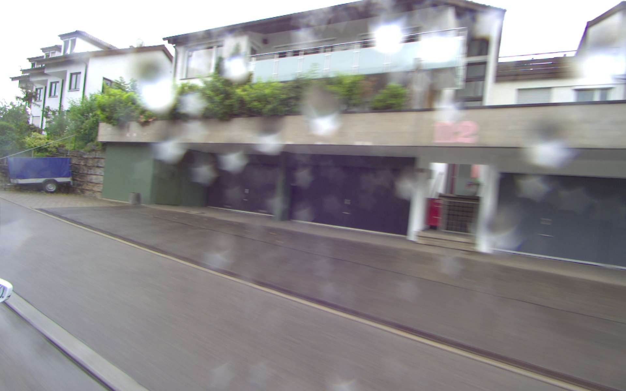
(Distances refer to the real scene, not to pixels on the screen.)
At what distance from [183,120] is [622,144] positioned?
1235cm

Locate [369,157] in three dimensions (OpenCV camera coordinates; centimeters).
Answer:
(187, -150, 1081)

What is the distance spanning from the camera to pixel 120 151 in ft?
47.8

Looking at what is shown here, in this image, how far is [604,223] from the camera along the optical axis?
311 inches

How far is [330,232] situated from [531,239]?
218 inches

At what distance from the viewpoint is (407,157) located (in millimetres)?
10276

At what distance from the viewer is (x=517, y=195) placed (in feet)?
28.8

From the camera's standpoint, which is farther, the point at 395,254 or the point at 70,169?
the point at 70,169

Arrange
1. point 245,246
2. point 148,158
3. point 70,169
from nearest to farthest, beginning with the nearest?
point 245,246
point 148,158
point 70,169

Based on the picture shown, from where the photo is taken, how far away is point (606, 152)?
6890 millimetres

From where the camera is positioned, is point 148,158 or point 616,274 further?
point 148,158

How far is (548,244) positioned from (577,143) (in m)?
3.02

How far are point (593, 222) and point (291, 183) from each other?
29.8 ft

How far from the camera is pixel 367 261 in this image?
21.8 ft

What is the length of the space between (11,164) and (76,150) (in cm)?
299

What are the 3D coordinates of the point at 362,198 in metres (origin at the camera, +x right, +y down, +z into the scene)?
(1.68, -0.20, 11.18)

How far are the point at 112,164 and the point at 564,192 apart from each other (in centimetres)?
1704

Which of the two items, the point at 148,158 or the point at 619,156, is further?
the point at 148,158

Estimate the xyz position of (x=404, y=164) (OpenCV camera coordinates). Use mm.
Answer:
(2882, -1234, 10300)

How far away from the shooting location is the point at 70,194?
16447mm

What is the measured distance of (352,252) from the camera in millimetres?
7550

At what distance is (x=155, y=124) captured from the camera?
1281 cm

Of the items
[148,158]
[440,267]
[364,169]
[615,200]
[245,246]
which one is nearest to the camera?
[440,267]
